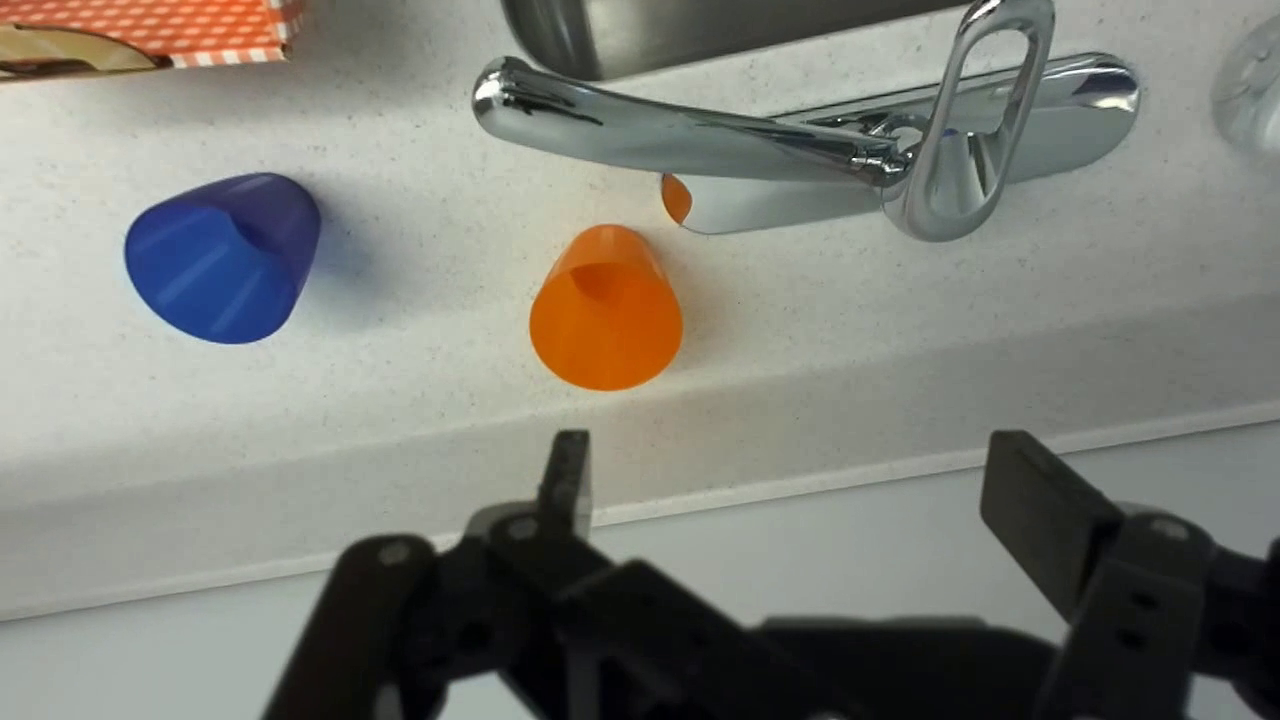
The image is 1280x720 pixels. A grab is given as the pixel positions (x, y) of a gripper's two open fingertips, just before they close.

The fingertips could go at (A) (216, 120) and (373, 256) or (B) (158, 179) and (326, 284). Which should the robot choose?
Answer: B

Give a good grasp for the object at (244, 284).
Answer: [[154, 186], [307, 313]]

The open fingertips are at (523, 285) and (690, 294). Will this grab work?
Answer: Yes

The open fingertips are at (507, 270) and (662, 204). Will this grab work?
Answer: No

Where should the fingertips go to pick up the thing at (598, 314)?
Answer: [[523, 298], [689, 306]]

